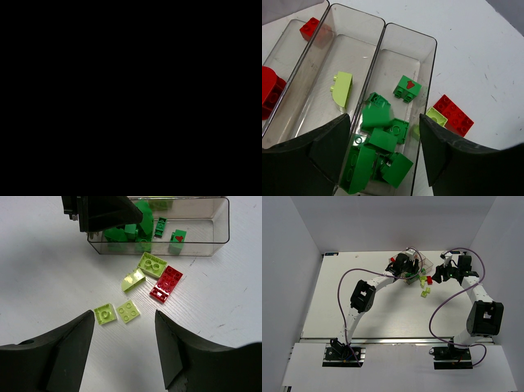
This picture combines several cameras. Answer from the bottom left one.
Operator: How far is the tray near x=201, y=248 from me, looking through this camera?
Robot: Depth: 27 centimetres.
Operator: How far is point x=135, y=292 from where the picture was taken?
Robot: It's 31 centimetres away.
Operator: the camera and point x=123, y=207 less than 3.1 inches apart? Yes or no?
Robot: no
